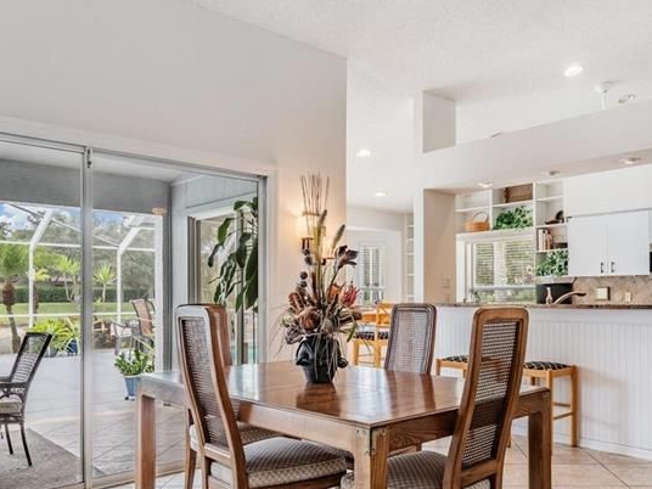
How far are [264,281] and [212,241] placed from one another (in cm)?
49

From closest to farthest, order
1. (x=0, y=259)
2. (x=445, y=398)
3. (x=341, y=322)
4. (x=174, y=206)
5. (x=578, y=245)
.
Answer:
1. (x=445, y=398)
2. (x=341, y=322)
3. (x=0, y=259)
4. (x=174, y=206)
5. (x=578, y=245)

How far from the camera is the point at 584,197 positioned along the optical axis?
6.40 meters

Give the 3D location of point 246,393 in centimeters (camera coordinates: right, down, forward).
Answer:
(-30, 59, 225)

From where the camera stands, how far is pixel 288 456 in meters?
2.20

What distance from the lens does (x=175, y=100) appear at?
4051mm

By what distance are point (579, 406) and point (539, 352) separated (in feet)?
1.70

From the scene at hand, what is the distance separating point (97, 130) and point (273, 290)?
1612 millimetres

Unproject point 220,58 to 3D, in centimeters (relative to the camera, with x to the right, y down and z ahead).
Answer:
(-71, -128, 429)

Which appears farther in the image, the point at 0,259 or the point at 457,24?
the point at 457,24

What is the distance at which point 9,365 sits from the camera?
3.44 metres

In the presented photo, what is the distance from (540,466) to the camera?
6.93ft

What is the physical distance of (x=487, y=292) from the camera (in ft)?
26.6

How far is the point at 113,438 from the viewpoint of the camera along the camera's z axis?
12.5ft

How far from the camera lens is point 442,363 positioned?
4.46 meters

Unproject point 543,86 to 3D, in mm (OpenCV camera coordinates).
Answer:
(2100, -1498, 5427)

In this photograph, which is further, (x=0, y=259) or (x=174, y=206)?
(x=174, y=206)

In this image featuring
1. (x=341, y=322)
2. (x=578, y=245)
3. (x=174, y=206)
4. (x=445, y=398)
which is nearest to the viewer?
(x=445, y=398)

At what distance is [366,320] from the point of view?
309 inches

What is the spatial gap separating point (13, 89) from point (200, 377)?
6.97 feet

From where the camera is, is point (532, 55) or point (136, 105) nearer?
point (136, 105)

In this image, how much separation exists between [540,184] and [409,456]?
6.10m

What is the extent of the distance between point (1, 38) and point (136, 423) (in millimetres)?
2202
